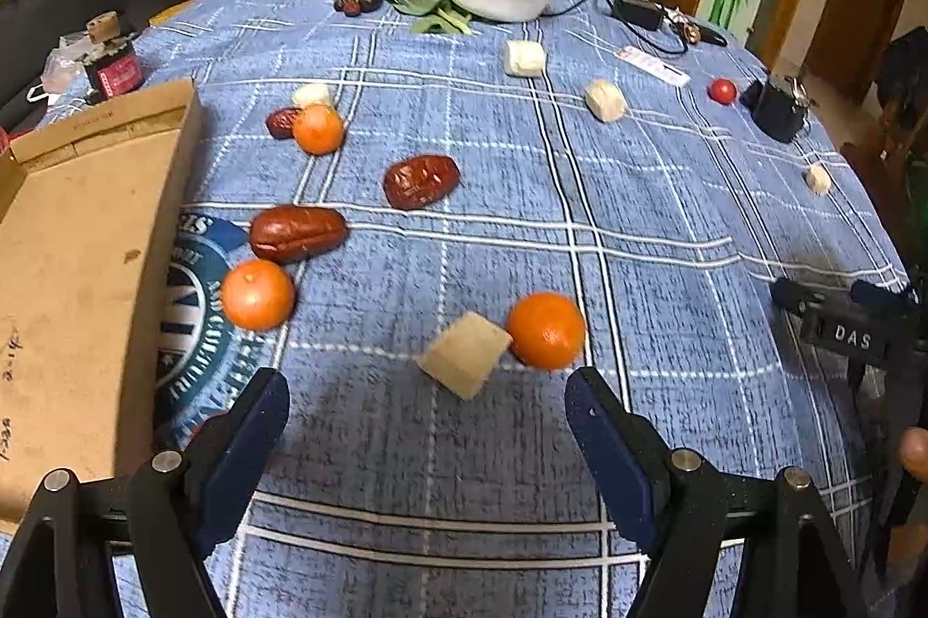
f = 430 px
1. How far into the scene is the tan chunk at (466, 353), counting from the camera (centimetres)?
In this image, the depth of the tan chunk at (466, 353) is roughly 15.2 cm.
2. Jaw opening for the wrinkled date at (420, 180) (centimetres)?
The real width of the wrinkled date at (420, 180) is roughly 2.7 cm.
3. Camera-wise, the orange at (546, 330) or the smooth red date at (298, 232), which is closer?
In this photo, of the orange at (546, 330) and the smooth red date at (298, 232), the one closer to the camera is the orange.
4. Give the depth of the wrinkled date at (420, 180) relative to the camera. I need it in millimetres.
Along the camera's viewing axis, the wrinkled date at (420, 180) is 224 mm out.
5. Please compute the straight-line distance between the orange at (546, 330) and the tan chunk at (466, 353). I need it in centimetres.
Measured point to point, the orange at (546, 330) and the tan chunk at (466, 353) are 3.6 cm apart.
